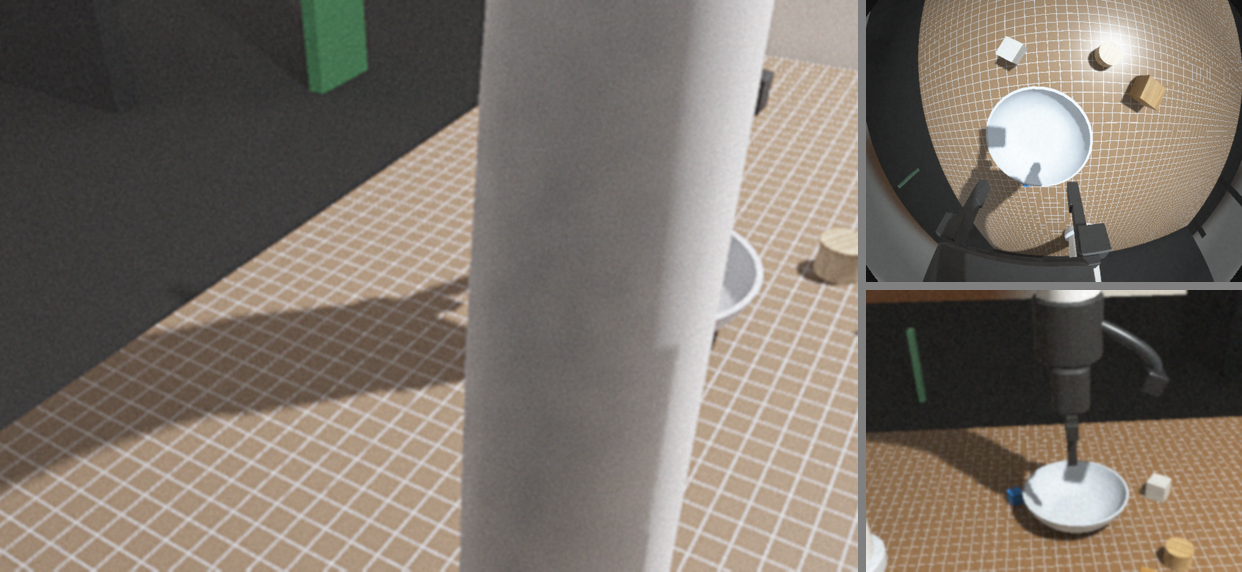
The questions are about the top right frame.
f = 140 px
fingertips to the block @ (1011, 50) along approach axis:
3.5 inches.
the block @ (1011, 50) left-right relation to gripper:
Left.
the bowl @ (1038, 136) in-plane end effector correction:
Right: 0.1 inches, up: 0.1 inches.
